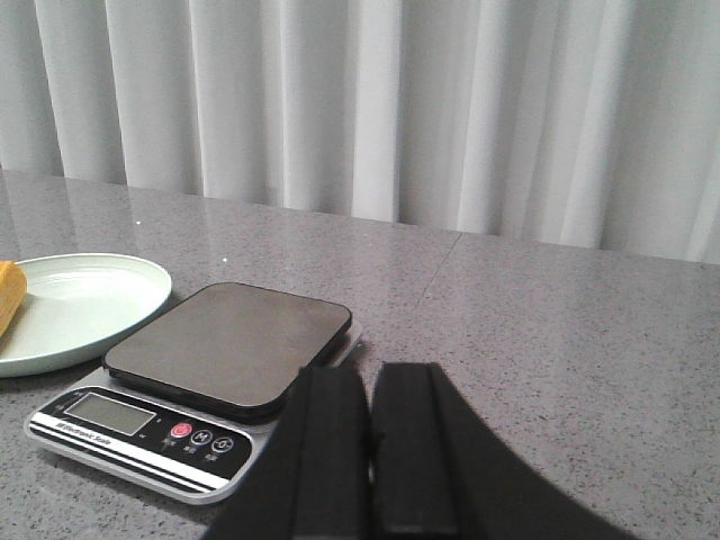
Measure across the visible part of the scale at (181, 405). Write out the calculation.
True size ≈ 19.2 cm
Edges: (108, 472), (319, 300)
Apparent size = √((319 - 108)² + (472 - 300)²) = 272 px
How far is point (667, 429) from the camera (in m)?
0.377
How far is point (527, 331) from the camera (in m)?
0.493
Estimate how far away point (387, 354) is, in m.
0.450
